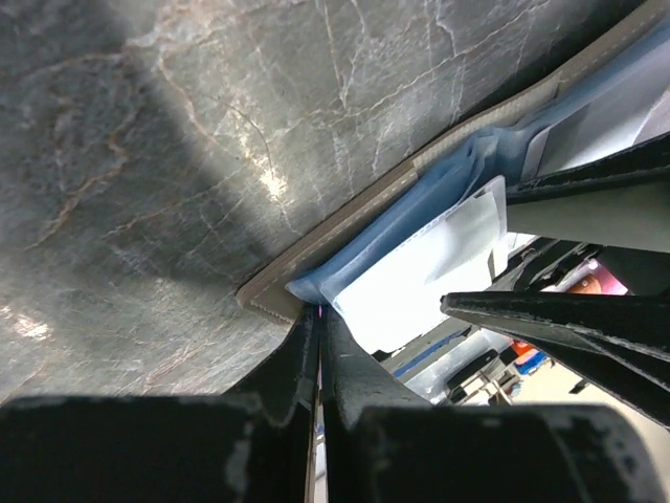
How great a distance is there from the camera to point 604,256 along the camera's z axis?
1.164ft

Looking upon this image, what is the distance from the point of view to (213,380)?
0.512 ft

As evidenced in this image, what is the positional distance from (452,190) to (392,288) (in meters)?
0.038

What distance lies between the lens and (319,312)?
13.2 centimetres

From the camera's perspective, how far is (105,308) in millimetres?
92

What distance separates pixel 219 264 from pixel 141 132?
0.043m

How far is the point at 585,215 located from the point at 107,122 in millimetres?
128

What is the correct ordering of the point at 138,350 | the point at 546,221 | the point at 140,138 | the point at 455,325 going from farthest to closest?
the point at 455,325, the point at 546,221, the point at 138,350, the point at 140,138

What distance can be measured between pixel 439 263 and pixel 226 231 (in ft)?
0.258

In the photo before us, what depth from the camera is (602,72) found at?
12.6 cm

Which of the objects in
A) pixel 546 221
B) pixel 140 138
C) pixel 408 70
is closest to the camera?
pixel 140 138

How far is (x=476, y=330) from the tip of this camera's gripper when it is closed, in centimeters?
28.6

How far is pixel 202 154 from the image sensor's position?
76 mm

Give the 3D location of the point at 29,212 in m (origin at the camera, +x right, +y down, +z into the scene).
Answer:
(-0.045, -0.006, 0.066)

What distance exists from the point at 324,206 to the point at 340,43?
43mm

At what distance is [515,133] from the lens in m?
0.125

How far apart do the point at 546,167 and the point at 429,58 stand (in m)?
0.072

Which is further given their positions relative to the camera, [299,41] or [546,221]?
[546,221]

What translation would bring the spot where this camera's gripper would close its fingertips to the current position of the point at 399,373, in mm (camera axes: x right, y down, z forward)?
(54, 74, 197)

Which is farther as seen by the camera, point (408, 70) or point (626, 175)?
point (626, 175)

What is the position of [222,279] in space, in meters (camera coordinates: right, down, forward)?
(-0.027, 0.007, 0.110)

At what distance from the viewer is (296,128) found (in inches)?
3.35

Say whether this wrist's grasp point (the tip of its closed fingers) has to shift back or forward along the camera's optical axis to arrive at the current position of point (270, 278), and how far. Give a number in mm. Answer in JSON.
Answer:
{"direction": "back", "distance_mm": 30}

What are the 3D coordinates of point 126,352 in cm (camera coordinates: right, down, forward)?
(-5.1, 2.5, 11.0)

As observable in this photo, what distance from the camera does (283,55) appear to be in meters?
0.071

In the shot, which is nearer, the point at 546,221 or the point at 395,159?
the point at 395,159

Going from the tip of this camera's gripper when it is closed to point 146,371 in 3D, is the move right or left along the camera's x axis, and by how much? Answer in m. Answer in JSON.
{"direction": "left", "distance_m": 0.047}
